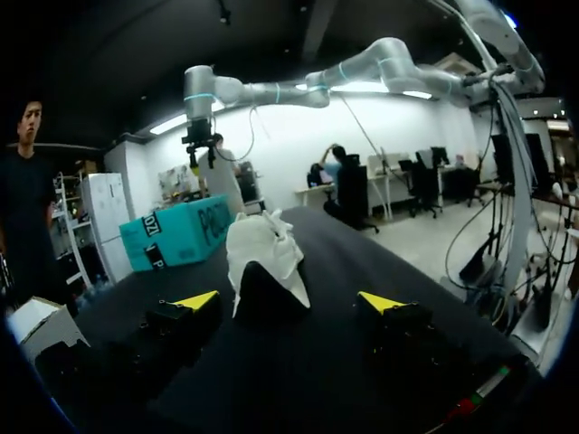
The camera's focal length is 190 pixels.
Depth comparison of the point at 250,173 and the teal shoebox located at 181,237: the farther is the point at 250,173.
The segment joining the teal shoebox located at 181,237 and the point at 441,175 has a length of 4.50 metres.
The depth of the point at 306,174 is 3.28 metres.
